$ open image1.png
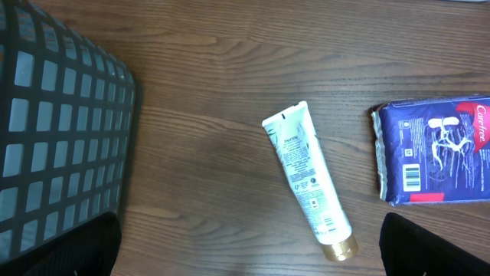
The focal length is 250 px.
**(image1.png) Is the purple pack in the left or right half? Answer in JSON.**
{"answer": "right"}

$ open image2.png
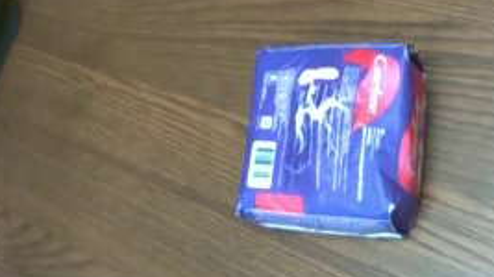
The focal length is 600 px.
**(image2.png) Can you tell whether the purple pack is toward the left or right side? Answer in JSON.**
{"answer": "right"}

